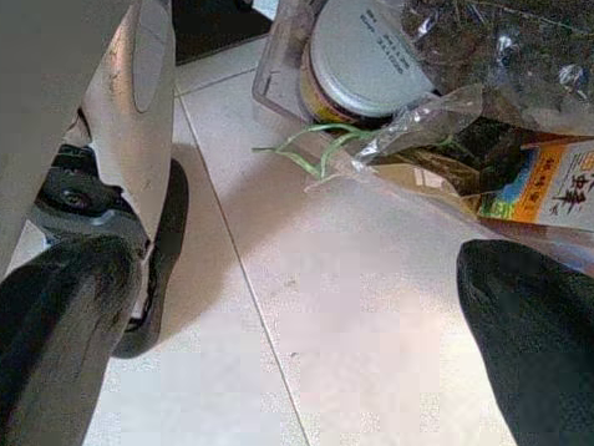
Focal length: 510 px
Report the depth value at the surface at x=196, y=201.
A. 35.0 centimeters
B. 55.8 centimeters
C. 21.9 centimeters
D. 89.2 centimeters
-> B
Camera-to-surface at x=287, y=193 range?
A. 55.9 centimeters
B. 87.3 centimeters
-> A
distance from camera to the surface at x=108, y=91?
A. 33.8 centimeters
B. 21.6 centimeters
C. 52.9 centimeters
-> B
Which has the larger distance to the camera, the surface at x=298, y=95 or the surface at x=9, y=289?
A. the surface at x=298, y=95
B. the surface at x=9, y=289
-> A
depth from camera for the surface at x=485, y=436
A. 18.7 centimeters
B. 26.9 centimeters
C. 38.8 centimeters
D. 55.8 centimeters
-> D
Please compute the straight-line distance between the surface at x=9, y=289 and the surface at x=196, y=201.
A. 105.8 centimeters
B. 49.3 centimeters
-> B
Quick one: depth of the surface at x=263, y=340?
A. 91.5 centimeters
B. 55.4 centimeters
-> B
